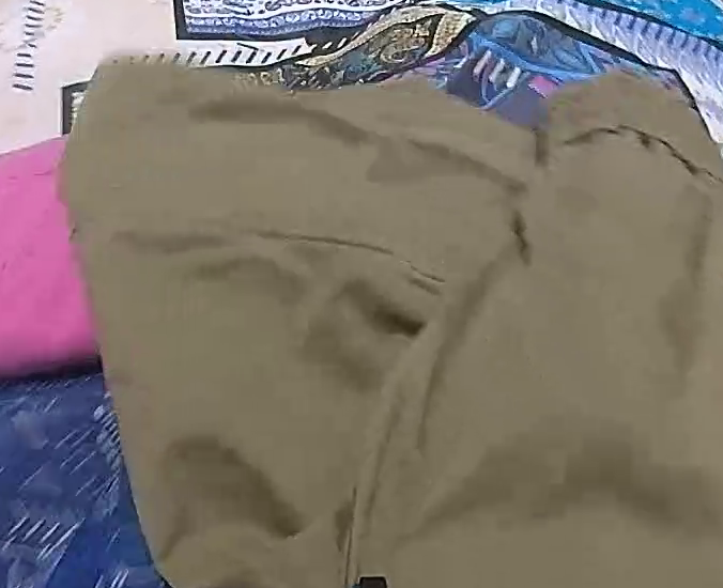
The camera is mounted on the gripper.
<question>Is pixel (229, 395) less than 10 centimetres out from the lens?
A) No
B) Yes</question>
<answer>A)</answer>
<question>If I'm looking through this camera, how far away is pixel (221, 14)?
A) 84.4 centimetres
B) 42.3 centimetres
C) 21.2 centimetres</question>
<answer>B)</answer>
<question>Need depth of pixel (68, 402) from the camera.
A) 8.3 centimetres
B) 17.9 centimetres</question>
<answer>B)</answer>
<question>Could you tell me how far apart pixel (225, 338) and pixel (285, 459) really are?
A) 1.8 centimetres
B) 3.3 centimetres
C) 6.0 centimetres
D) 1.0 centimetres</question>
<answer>B)</answer>
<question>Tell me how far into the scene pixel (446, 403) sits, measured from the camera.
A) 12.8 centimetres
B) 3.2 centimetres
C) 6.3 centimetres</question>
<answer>A)</answer>
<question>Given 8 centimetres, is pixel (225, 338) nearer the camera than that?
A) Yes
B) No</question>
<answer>B)</answer>
